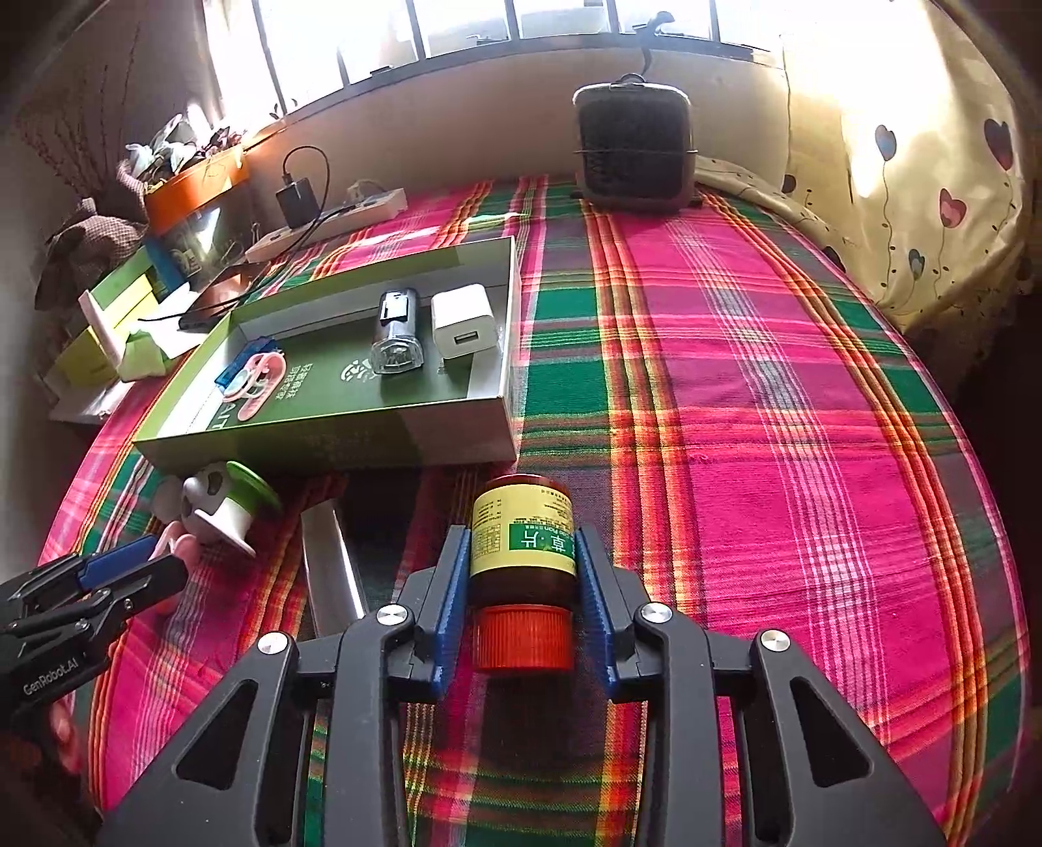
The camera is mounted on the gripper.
Q1. Taking min over x of the image's centre point and the green box at x=331, y=416, which would be picked, the object or the centre?
A1. the object

Q2. If you set aside whichever of the red-capped jar and the white charger is farther from the camera, is the white charger what remains?
A2. no

